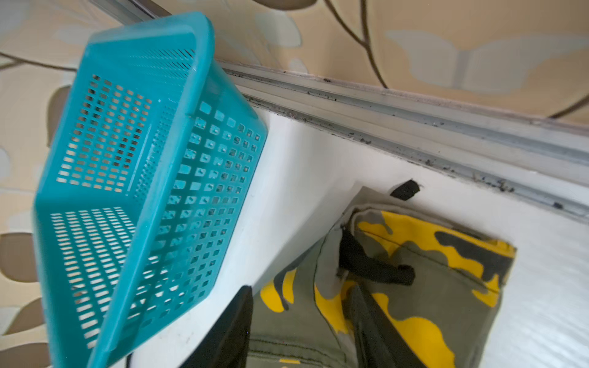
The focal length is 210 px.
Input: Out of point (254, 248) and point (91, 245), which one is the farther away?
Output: Point (91, 245)
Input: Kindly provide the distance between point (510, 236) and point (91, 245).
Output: 16.4 inches
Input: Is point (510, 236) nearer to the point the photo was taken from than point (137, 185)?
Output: Yes
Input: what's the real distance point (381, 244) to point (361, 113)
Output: 5.7 inches
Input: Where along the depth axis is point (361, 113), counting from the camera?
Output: 8.9 inches
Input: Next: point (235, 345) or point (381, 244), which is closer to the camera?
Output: Point (235, 345)
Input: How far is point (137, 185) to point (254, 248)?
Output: 12.0 inches
